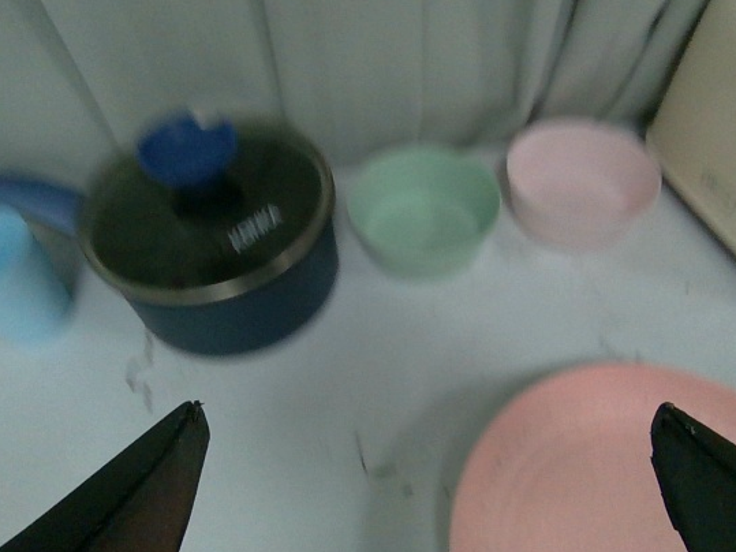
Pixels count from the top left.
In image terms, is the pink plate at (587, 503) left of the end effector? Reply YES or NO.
NO
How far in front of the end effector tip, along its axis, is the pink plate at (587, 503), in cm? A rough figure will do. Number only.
13
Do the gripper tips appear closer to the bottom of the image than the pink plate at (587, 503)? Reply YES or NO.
NO
